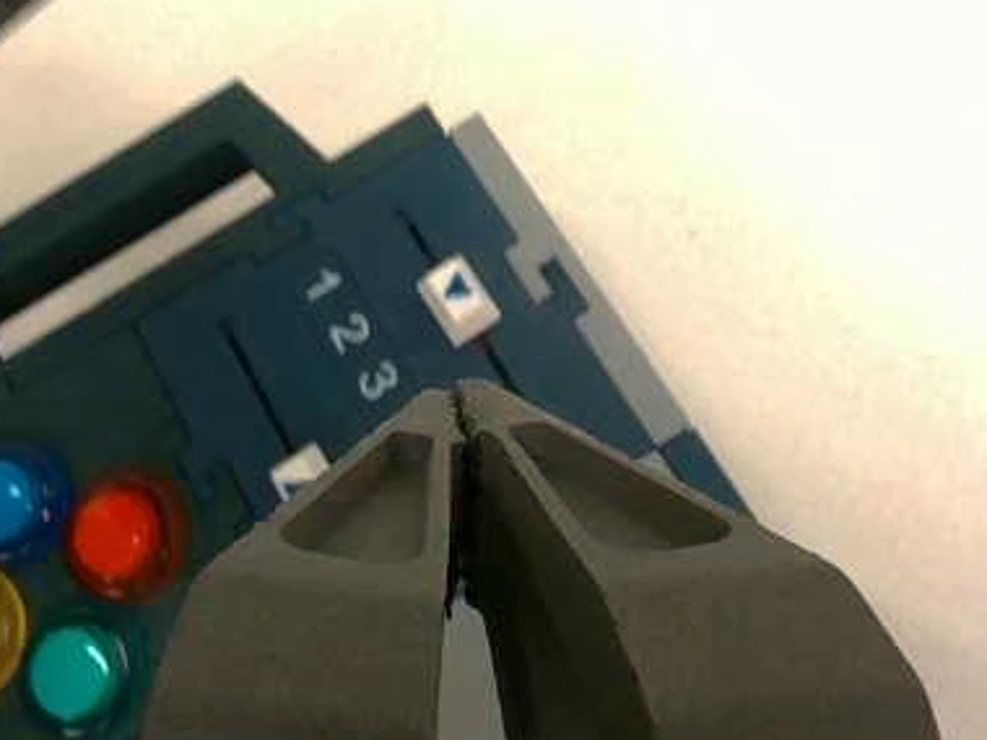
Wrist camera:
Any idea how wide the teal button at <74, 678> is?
2.4 cm.

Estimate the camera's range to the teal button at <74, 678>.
27.0 cm.

